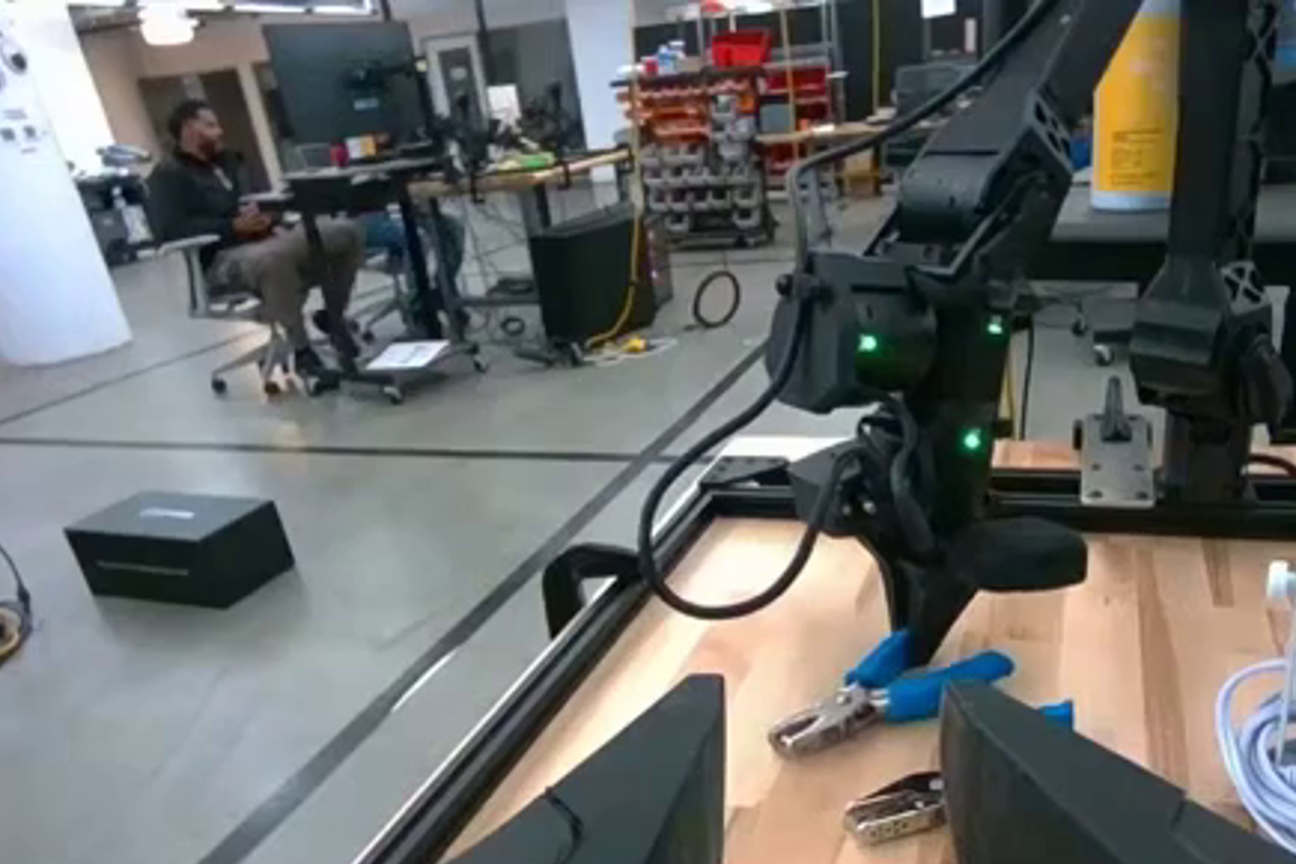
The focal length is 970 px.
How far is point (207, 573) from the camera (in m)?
2.593
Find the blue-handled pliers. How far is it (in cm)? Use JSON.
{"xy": [886, 698], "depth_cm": 51.3}
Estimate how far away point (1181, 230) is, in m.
0.600
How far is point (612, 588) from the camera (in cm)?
65.0
